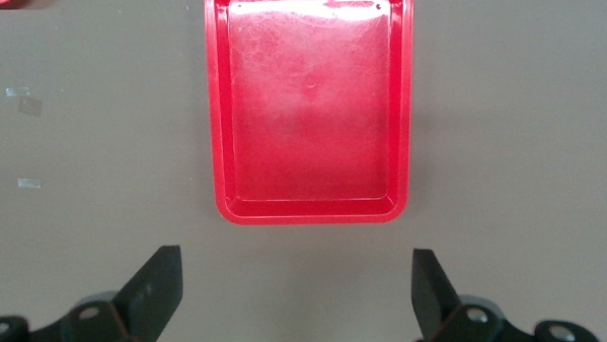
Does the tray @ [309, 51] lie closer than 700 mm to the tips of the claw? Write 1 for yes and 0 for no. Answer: 1
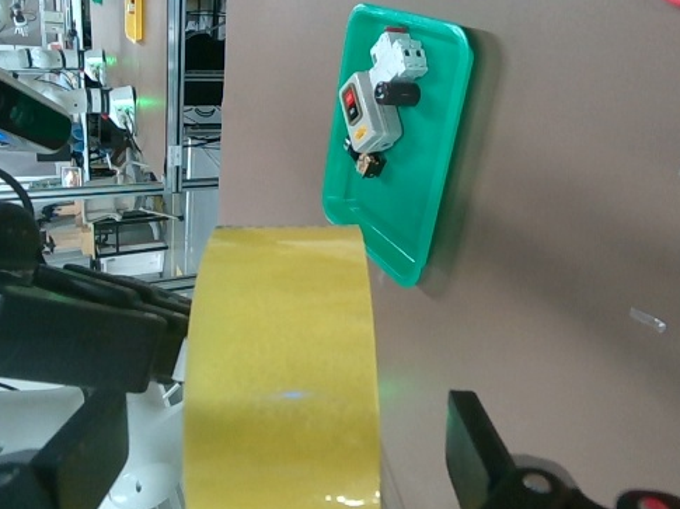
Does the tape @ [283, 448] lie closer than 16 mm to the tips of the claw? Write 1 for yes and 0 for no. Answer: 0
